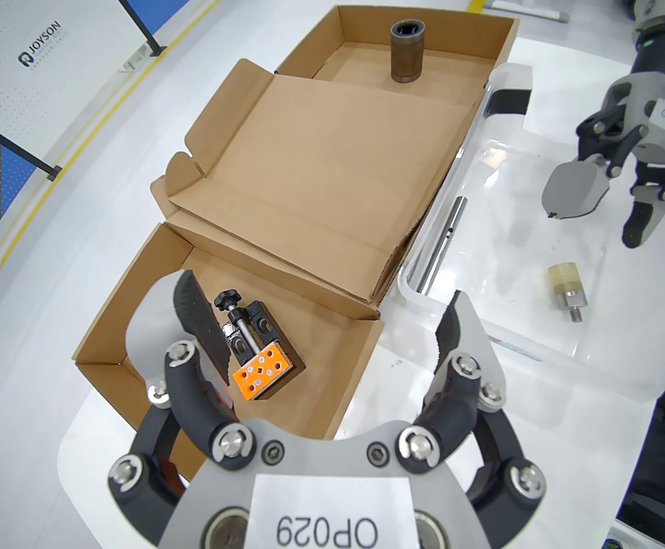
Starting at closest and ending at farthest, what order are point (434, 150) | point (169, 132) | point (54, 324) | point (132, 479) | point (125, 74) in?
point (132, 479) → point (434, 150) → point (54, 324) → point (169, 132) → point (125, 74)

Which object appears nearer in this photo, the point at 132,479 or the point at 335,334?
the point at 132,479

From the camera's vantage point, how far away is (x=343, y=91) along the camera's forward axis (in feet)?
1.130

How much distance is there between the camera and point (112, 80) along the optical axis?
6.383 feet

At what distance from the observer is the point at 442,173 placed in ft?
0.760

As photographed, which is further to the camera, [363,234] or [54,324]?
[54,324]

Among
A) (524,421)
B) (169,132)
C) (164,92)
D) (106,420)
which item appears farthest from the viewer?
(164,92)

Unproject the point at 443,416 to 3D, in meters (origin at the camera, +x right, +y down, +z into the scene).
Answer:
(0.034, 0.038, 0.068)

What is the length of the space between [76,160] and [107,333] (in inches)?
93.89

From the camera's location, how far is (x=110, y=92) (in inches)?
77.65

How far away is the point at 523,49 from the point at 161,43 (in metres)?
2.985

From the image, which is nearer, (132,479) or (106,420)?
(132,479)

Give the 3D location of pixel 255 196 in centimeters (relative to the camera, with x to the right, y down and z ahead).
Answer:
(-8.9, -11.1, 33.4)

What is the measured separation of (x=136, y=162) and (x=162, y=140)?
225 mm

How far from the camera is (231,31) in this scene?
1.907 m

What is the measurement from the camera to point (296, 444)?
0.202 ft

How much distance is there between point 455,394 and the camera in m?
0.073

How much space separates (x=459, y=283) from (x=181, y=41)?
3063 millimetres

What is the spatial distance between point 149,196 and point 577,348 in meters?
1.875

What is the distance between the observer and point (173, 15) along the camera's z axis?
2.039m

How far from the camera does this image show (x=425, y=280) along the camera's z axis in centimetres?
28.8

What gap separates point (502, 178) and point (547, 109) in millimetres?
152

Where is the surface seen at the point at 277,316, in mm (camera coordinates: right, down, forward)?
(-57, 49, 321)
